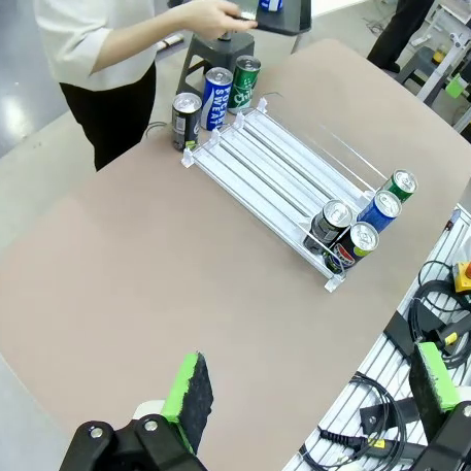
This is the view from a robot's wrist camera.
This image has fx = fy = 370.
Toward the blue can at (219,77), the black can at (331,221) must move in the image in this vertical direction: up.
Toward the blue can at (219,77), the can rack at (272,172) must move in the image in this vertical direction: up.
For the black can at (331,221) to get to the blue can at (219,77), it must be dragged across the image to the left.
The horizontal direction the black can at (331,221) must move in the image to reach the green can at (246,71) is left.
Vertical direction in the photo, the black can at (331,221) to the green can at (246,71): up.
